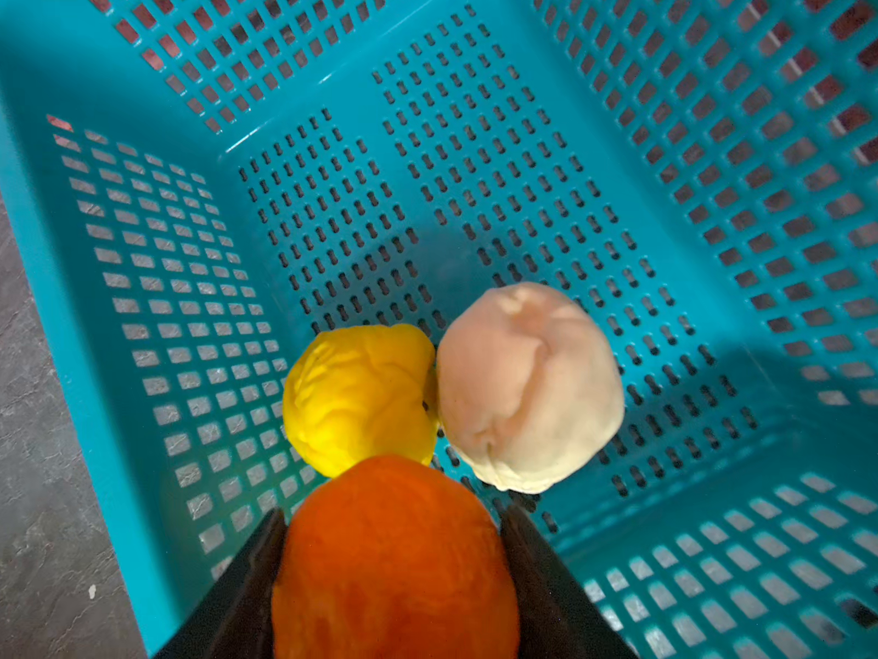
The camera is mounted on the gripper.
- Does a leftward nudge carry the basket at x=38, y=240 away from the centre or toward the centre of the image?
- away from the centre
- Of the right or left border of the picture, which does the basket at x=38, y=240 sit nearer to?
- left
